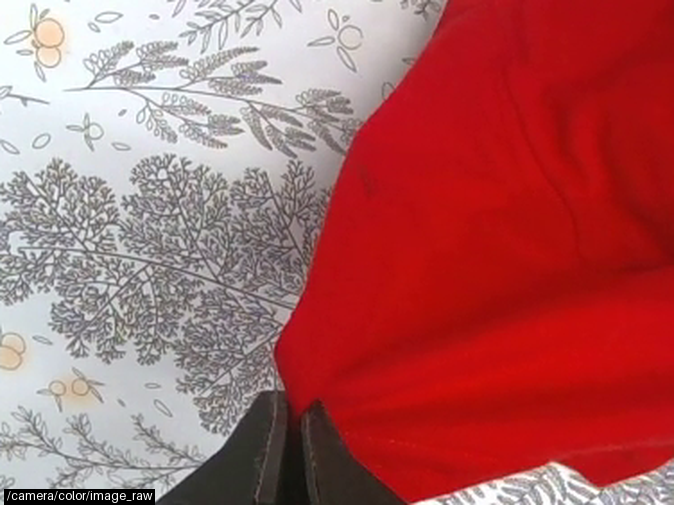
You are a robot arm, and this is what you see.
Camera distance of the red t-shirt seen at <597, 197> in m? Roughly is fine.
0.27
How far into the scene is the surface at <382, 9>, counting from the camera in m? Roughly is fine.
0.26
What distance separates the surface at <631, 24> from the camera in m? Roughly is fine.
0.27
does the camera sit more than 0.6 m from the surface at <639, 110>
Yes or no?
No
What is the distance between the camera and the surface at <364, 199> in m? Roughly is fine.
0.25
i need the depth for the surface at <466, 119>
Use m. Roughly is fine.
0.26
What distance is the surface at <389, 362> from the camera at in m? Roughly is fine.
0.24
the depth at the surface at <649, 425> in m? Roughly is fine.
0.25
